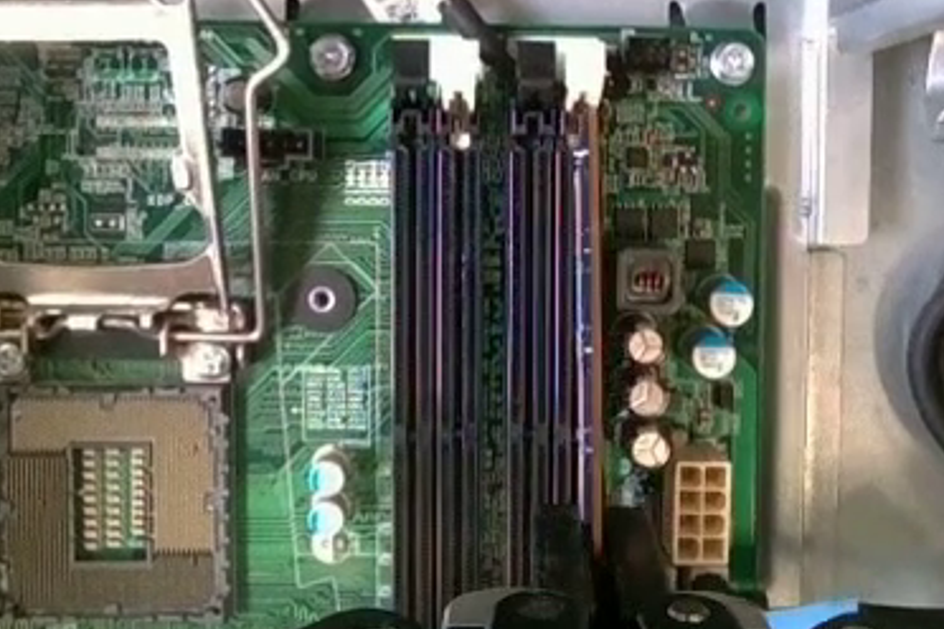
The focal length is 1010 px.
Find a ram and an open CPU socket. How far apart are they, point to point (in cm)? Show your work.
Ram: at (597, 371), depth ≈ 16.9 cm
Open CPU socket: at (120, 495), depth ≈ 17.9 cm
Gap across the image ≈ 8.8 cm
Depth gap = 17.9 − 16.9 = 1.0 cm
Total distance = √(gap across the image² + depth gap²) = √(8.8² + 1.0²) = 8.9 cm
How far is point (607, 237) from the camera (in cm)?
18.0
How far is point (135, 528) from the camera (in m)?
0.180
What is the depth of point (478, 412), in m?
0.177
